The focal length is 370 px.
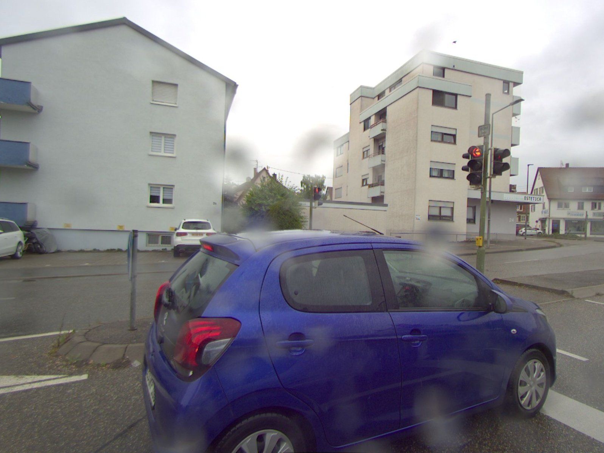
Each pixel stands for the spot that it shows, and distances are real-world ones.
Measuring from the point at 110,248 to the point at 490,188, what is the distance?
28.9 m

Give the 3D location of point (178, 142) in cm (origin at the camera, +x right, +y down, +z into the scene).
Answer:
(-660, -431, 2042)

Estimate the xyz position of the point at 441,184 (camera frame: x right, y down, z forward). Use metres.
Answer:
(11.37, -3.24, 29.54)

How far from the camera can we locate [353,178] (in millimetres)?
40055

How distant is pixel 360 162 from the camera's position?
3836cm

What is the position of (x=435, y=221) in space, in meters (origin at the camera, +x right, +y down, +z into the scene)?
(10.80, -0.38, 29.38)

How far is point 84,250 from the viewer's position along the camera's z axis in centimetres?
1929

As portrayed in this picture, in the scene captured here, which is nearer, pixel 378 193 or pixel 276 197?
pixel 276 197

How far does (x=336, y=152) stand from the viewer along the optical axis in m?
50.3

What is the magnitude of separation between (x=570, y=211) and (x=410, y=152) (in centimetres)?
5331

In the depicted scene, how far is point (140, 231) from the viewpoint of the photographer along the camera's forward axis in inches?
787

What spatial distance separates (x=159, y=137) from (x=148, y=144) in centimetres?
71

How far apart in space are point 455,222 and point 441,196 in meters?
2.51

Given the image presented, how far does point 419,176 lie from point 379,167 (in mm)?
6933

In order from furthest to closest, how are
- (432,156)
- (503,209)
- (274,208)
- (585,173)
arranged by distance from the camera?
(585,173) > (503,209) > (432,156) > (274,208)

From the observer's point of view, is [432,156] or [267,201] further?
[432,156]

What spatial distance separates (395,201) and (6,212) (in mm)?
25381

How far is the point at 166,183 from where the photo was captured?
20.4m

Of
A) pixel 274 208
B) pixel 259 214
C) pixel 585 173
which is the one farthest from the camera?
pixel 585 173

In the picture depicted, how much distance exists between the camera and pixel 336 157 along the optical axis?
165ft

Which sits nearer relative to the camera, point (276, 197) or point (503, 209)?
point (276, 197)

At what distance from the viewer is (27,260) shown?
13091mm

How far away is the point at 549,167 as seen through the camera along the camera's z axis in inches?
2724
